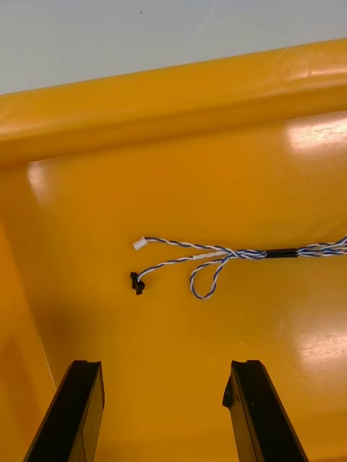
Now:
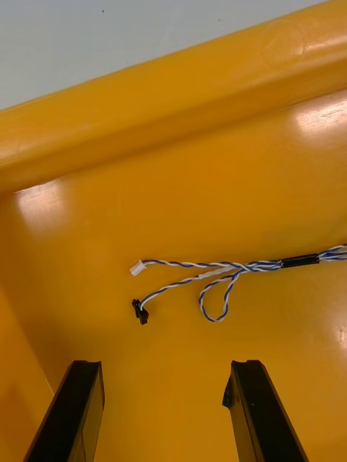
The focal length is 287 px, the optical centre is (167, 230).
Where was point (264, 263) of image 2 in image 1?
[251, 251]
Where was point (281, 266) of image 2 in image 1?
[265, 256]
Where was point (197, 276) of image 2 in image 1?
[192, 257]
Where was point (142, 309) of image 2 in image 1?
[139, 280]
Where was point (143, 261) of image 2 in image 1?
[145, 238]
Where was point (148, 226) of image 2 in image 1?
[154, 206]
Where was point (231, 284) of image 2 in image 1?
[221, 267]
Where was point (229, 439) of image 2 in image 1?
[200, 409]
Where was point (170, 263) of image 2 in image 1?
[170, 241]
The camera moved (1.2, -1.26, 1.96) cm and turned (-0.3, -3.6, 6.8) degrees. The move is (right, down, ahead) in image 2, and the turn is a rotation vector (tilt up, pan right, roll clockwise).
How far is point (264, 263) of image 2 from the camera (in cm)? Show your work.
In image 1: (251, 251)
Lens distortion: small
Without the rotation = (251, 251) rotated by (0.3, 3.6, -6.8) degrees = (273, 239)
Shift in y = 239 - 263 = -24 px
Pixels from centre = 239 - 230 = 9 px
Depth = (focal length × move down - pixels from centre × move ahead) / shift = (287 × (-1.26) - 9 × 1.96) / (-24) = (-361.62 - 17.64) / (-24) = -379.26 / (-24) = 15.8 cm
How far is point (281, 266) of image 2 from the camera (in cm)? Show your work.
In image 1: (265, 256)
Lens distortion: small
Without the rotation = (265, 256) rotated by (0.3, 3.6, -6.8) degrees = (288, 242)
Shift in y = 242 - 266 = -24 px
Pixels from centre = 242 - 230 = 12 px
Depth = (focal length × move down - pixels from centre × move ahead) / shift = (287 × (-1.26) - 12 × 1.96) / (-24) = (-361.62 - 23.52) / (-24) = -385.14 / (-24) = 16.0 cm
